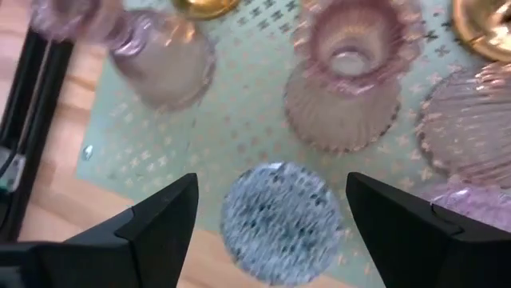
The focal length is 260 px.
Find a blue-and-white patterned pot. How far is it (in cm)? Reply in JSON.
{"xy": [278, 222], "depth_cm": 12.9}
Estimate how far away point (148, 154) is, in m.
0.197
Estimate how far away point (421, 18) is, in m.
0.154
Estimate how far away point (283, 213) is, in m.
0.128
